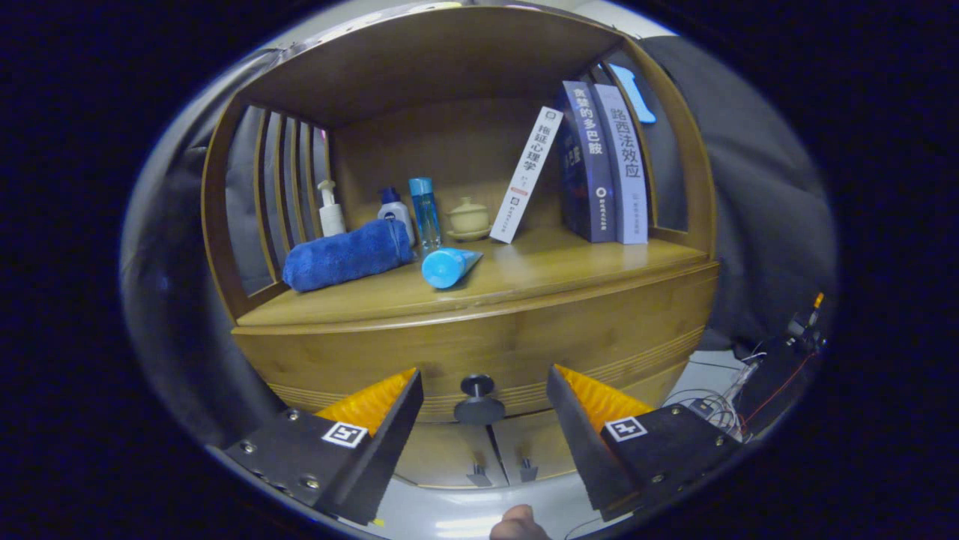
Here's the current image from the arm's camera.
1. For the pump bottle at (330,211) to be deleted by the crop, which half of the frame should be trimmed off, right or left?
Left
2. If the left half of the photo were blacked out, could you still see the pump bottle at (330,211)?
No
